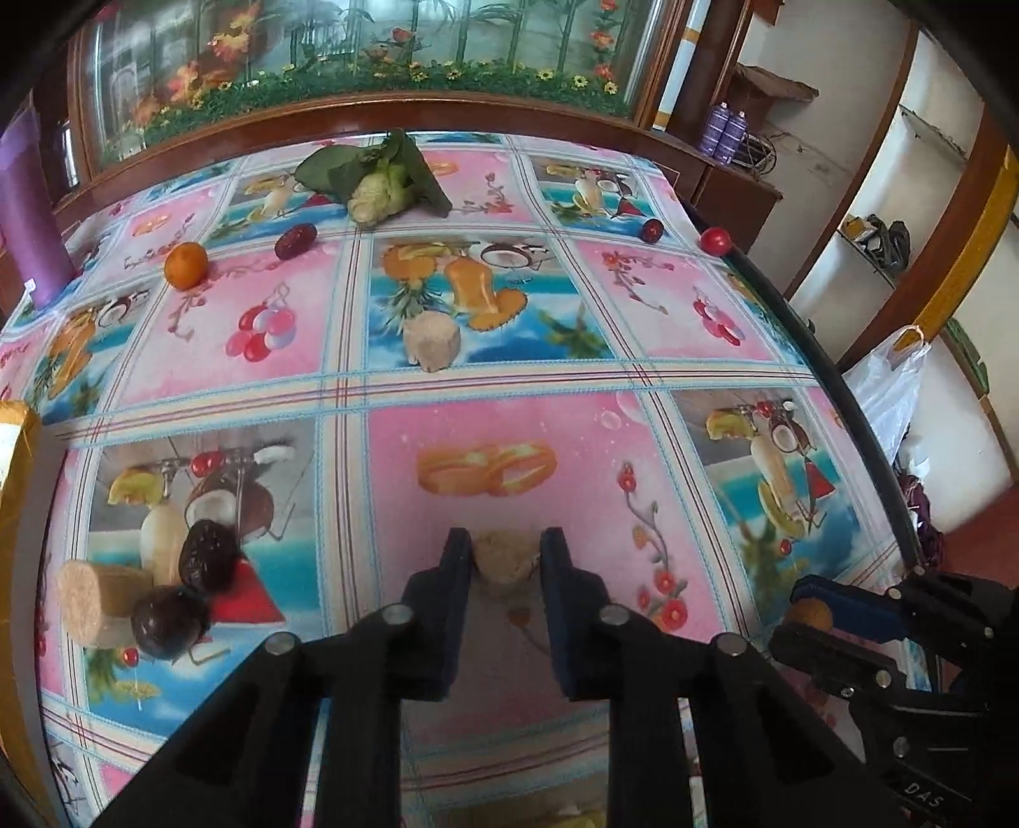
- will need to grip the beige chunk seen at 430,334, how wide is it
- 24 mm
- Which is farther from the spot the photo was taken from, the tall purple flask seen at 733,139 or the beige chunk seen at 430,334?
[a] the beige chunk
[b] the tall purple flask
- b
